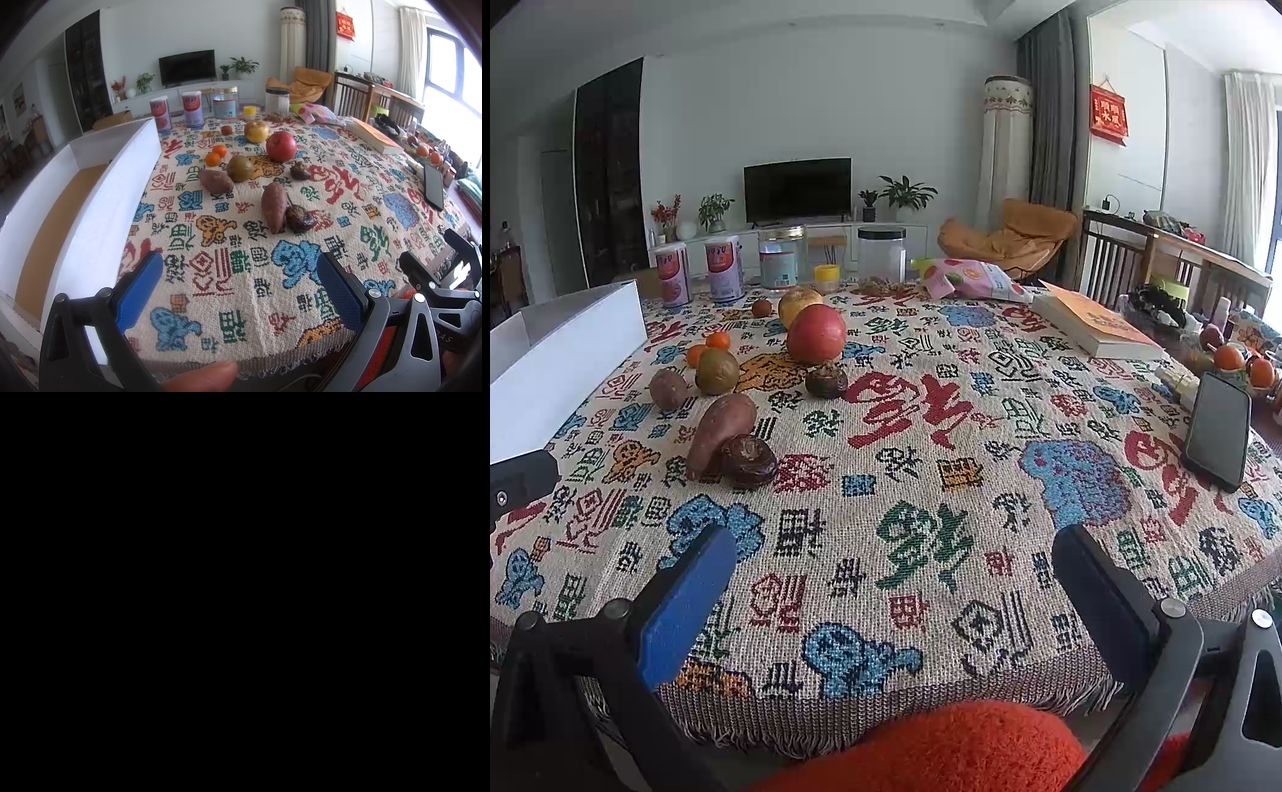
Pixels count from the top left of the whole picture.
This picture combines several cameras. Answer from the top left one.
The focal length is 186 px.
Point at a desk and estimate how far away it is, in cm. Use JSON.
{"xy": [346, 247], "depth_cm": 23.3}
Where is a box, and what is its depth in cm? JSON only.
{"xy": [90, 193], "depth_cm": 18.4}
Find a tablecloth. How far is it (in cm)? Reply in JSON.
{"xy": [256, 283], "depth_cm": 20.5}
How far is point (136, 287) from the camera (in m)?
0.074
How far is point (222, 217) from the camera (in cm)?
28.7
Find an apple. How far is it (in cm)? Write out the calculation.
Pixel: (281, 145)
Edge pixels: (265, 150), (296, 143)
Size in the image = √((296 - 265)² + (150 - 143)²) = 32 px
Physical size ≈ 6.6 cm
Depth = focal length × physical size / size in the image = 186 × 6.6 / 32 = 38.4 cm
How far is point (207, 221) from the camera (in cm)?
28.2
